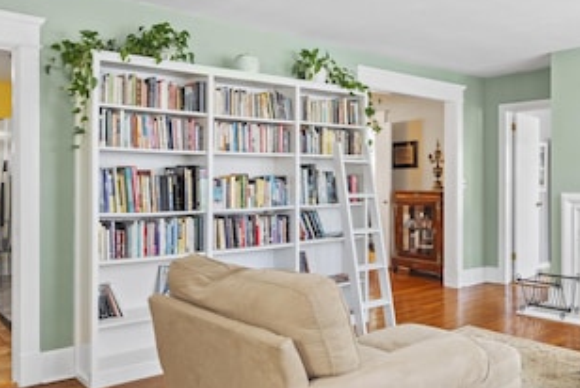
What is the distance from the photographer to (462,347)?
200cm

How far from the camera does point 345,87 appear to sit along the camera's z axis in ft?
15.4

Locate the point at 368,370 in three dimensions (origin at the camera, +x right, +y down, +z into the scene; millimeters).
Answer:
(238, 535, 1693)

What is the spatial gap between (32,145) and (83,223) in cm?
55

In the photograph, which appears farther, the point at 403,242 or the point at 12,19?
the point at 403,242

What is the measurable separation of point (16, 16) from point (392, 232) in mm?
5685

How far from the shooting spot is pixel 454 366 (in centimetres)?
190

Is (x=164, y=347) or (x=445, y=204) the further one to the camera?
(x=445, y=204)

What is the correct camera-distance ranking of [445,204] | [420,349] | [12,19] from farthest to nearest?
[445,204], [12,19], [420,349]

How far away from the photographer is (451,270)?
6435 mm

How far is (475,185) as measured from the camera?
6.62 meters

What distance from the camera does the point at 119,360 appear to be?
345cm

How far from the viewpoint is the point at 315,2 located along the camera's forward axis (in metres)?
3.83

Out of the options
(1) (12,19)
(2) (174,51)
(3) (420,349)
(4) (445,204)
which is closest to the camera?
(3) (420,349)

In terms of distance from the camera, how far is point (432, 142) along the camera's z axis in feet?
24.7

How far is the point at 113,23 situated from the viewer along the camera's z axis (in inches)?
146

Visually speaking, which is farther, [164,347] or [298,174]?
[298,174]

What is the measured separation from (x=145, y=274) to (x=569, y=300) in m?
3.83

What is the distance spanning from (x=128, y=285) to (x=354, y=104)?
7.86ft

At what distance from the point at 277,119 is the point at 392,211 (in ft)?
12.8

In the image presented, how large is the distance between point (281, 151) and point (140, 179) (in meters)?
1.17

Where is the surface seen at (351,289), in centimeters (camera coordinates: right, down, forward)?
(49, 76, 443)

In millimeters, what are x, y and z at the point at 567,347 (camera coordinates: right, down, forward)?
(1993, 1102, 3999)
